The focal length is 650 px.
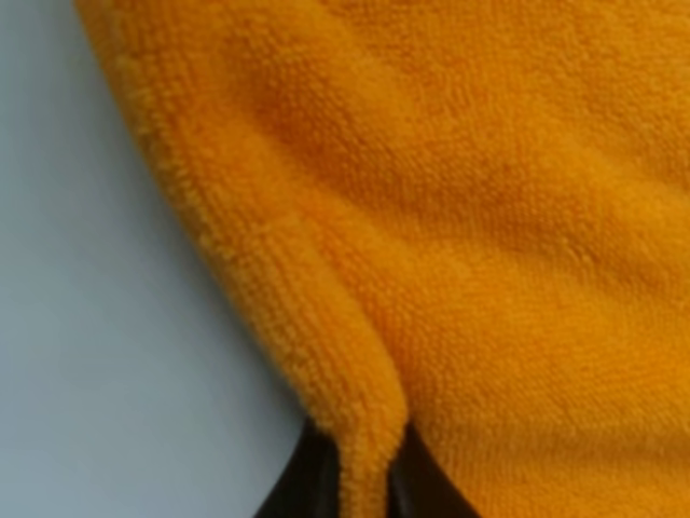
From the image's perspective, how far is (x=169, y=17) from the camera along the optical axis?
0.096m

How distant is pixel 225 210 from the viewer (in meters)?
0.099

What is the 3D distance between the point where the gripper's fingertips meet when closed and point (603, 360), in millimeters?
46

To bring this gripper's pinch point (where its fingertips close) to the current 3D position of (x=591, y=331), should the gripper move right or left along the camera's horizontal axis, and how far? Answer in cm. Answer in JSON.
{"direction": "right", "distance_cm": 4.2}

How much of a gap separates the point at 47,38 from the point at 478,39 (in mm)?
68

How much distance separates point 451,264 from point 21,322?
7.3cm

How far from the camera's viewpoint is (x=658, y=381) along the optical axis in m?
0.124

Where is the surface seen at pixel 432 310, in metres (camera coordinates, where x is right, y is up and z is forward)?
(0.014, -0.008, 0.111)

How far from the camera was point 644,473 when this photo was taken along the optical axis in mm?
129

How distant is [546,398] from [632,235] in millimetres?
34

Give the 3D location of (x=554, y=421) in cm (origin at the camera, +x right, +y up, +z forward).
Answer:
(3.6, -2.8, 11.6)

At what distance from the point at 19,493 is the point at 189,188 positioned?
0.211ft

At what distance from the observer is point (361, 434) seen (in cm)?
10.2

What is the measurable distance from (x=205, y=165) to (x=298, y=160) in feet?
0.053

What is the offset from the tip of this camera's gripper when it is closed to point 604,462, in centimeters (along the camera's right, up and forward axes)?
(4.6, -0.8, 0.4)

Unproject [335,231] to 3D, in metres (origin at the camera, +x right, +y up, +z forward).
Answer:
(-0.002, 0.005, 0.108)

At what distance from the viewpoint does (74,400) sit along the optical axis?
11.4 centimetres

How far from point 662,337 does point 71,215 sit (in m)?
0.108

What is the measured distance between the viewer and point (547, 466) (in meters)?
0.120

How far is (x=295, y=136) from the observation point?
106 mm

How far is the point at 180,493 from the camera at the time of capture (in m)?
0.119
